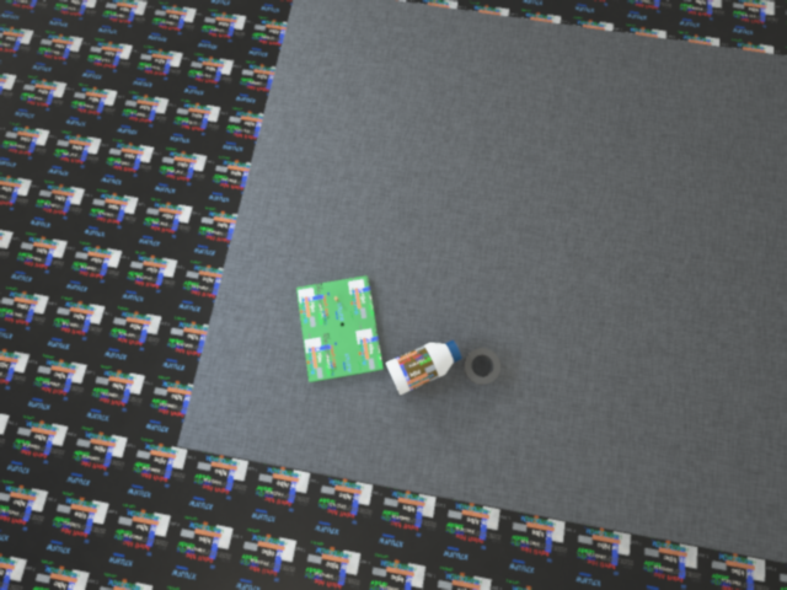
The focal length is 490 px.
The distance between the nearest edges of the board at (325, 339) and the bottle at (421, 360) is 0.7 centimeters.
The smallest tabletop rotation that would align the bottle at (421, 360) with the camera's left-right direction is 24°.
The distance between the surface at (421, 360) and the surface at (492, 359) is 10.8 centimeters.
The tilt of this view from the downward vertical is 12°.
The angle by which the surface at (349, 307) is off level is 0°.
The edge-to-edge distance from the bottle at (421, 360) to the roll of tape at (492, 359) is 0.7 centimeters.
